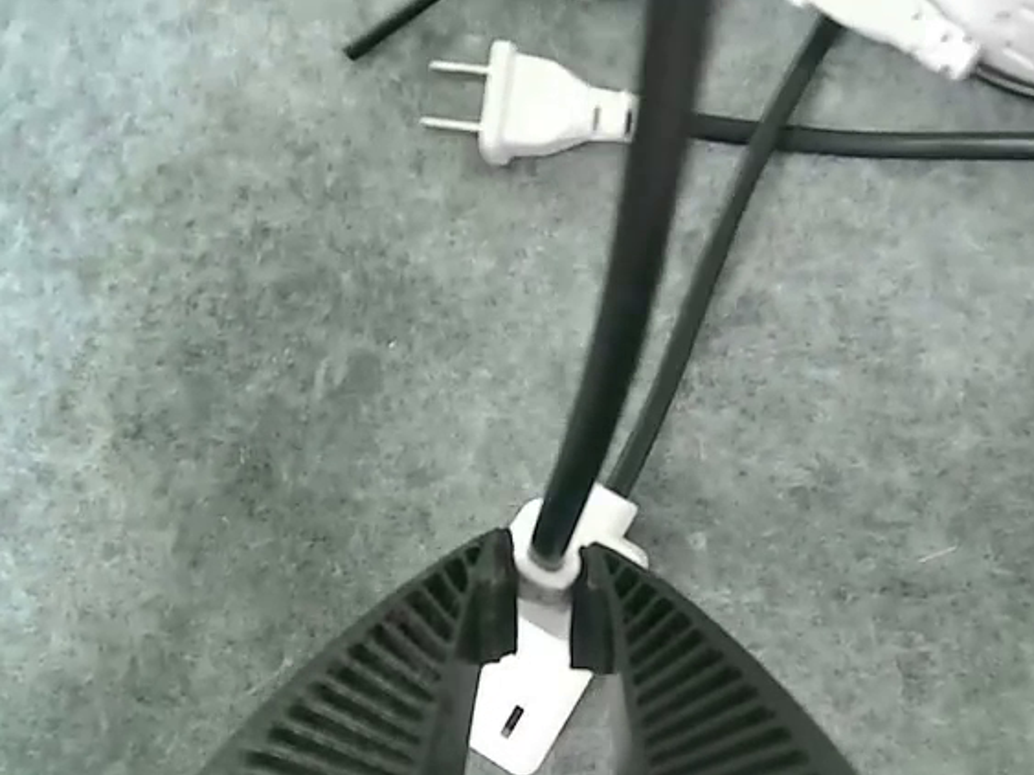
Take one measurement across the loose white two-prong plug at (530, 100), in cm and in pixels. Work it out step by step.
Real span ≈ 2.3 cm
Endpoints: (503, 165), (548, 58)
Span in the image = √((548 − 503)² + (165 − 58)²) = 116 px
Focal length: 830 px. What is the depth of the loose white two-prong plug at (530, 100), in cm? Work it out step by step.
Distance from the camera = focal length × real span / span in the image = 830 × 2.3 / 116 = 16.5 cm
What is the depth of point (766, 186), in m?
0.173
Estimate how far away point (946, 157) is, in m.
0.165
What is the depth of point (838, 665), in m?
0.174
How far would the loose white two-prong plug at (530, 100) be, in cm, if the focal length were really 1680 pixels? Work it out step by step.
Distance from the camera = focal length × real span / span in the image = 1680 × 2.3 / 116 = 33.3 cm
